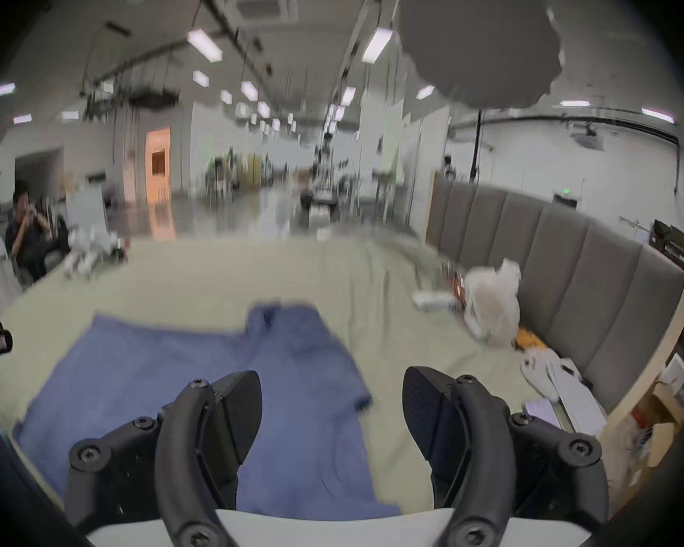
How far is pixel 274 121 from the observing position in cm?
564.1

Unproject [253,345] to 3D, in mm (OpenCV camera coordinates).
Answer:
(-168, 138, 391)

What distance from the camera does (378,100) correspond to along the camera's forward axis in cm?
455.9

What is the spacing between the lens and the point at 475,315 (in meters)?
0.503

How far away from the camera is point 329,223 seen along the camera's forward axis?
3.450 meters

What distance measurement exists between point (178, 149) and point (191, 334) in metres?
7.243

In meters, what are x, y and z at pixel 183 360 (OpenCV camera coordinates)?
(-0.293, 0.162, 0.325)

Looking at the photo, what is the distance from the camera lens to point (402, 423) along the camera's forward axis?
0.921 ft

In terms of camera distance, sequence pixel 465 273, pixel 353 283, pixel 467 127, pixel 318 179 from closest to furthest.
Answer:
pixel 353 283 < pixel 465 273 < pixel 318 179 < pixel 467 127

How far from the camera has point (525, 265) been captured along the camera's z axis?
0.520 metres

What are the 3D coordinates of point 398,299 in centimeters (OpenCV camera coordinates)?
(15.5, 7.1, 60.0)

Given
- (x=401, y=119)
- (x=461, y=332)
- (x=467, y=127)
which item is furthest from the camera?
(x=467, y=127)

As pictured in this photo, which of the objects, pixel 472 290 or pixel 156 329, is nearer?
pixel 156 329

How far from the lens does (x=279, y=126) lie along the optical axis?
225.21 inches

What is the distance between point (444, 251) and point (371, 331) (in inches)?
26.01

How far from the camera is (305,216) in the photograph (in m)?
3.773

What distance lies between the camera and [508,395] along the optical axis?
0.312 m

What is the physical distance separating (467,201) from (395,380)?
2.463ft

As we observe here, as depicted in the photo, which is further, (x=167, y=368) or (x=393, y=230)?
(x=393, y=230)

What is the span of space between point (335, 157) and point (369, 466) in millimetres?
4244

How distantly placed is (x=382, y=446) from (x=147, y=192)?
313.24 inches

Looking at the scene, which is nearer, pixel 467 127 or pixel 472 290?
pixel 472 290

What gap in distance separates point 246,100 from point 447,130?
20.670ft
